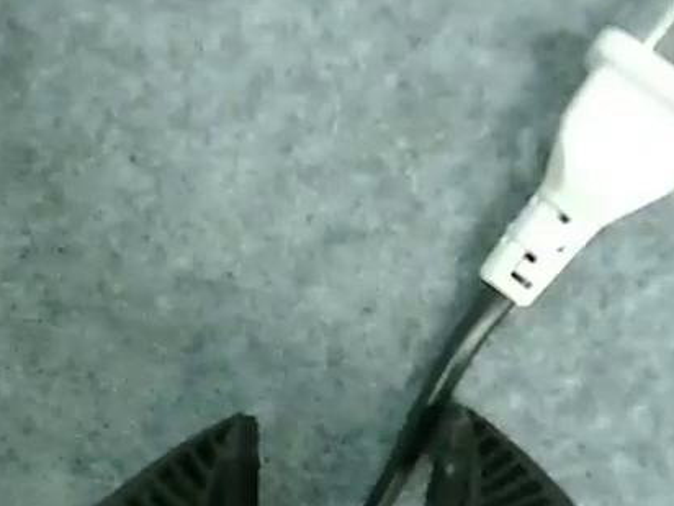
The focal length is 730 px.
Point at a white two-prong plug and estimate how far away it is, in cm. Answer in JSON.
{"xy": [645, 123], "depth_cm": 11.4}
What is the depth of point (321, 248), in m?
0.137
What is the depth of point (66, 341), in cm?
14.8
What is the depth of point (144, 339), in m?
0.145
